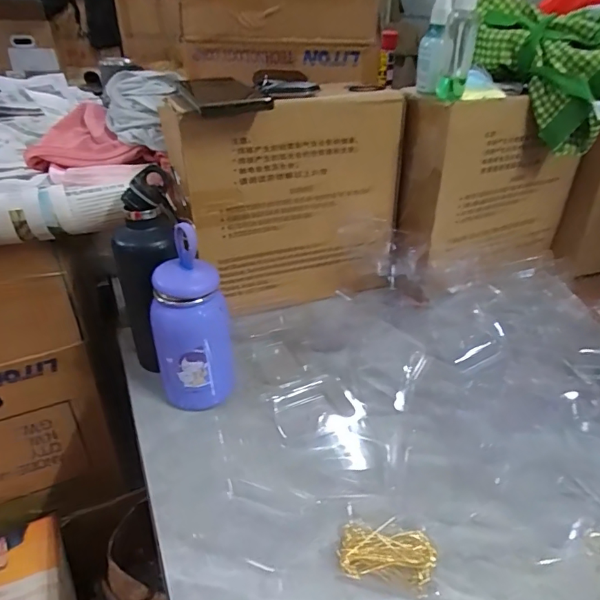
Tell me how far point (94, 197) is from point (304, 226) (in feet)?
0.829

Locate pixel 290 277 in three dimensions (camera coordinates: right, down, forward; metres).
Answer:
(-0.012, -0.032, 0.649)

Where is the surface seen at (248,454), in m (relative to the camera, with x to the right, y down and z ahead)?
(-0.049, 0.148, 0.452)

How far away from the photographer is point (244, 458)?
0.448 meters

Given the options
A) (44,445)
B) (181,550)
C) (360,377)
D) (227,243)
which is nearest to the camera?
(181,550)

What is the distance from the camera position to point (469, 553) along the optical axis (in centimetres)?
36.6

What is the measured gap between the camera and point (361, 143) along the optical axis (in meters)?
0.586

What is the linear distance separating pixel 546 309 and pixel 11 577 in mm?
770

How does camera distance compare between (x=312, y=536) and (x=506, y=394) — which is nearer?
(x=312, y=536)

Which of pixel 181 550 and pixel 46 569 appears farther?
pixel 46 569

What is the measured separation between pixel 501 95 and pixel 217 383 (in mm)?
478

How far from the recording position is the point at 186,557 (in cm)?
36.8

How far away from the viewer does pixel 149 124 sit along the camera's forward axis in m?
0.644

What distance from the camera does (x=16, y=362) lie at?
60.4 cm

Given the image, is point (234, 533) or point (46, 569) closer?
point (234, 533)

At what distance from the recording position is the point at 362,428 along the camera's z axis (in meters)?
0.462

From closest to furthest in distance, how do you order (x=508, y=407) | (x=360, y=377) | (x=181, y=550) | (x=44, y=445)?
(x=181, y=550)
(x=508, y=407)
(x=360, y=377)
(x=44, y=445)

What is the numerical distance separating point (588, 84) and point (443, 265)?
0.896 ft

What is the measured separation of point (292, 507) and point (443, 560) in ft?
0.419

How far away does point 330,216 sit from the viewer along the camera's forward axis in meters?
0.626

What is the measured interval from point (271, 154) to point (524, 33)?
363mm

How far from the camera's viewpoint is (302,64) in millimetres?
759

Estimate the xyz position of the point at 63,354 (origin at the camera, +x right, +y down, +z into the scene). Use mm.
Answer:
(-309, 71, 628)
